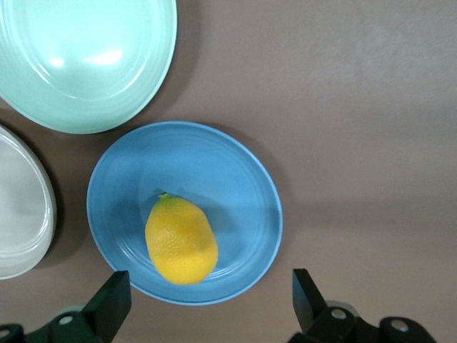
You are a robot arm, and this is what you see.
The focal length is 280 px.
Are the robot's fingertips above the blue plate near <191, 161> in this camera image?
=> no
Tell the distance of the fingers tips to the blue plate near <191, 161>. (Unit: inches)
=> around 5.1 in
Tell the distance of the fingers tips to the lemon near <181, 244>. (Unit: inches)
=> around 3.1 in
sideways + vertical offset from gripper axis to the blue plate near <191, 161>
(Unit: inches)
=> left 1.0 in; up 2.3 in
